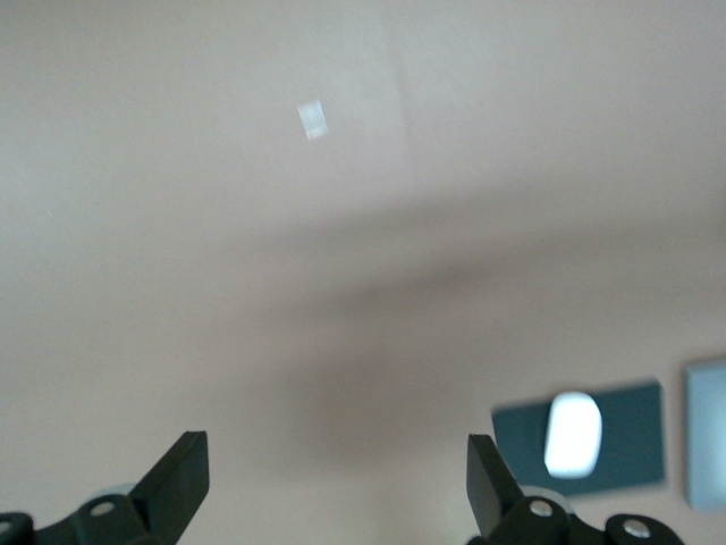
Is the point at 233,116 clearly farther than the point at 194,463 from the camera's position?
Yes

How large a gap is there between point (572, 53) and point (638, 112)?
3.57 inches

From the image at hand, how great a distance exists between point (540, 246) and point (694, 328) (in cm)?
21.1

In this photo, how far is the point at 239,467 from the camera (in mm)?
591

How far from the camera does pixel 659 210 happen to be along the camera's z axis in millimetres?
467

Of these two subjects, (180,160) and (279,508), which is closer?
(180,160)

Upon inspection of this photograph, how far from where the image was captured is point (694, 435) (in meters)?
0.545

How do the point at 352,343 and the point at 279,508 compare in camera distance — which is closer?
the point at 352,343

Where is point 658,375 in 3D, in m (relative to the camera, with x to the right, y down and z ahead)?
(0.351, 0.118, 0.524)

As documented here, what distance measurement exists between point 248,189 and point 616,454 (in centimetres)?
56.0

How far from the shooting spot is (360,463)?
58.0cm

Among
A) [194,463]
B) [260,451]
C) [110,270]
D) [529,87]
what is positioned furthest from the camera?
[260,451]

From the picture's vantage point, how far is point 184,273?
0.513 meters

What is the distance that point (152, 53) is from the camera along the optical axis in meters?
0.442

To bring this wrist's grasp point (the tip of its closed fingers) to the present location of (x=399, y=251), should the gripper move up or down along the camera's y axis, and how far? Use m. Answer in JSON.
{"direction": "up", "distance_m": 0.091}

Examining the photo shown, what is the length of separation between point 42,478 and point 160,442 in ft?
0.630

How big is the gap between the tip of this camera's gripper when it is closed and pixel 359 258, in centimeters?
34.4

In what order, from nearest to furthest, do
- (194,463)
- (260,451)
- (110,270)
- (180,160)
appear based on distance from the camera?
(194,463) → (180,160) → (110,270) → (260,451)

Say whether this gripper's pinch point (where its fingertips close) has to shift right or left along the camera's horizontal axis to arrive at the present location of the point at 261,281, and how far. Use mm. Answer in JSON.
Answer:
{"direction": "left", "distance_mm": 112}

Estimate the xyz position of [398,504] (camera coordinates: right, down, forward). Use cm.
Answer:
(4.4, 31.1, 59.8)

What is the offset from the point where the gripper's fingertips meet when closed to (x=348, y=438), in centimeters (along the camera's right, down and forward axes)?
(-1.3, 14.7, 40.6)

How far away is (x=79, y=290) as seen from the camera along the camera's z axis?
52.5cm

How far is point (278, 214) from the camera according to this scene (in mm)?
487

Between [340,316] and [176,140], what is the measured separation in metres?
0.264

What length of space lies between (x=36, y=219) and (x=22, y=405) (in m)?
0.262

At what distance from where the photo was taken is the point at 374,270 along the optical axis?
1.643ft

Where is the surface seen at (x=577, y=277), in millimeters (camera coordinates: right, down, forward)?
(238, 0, 493)
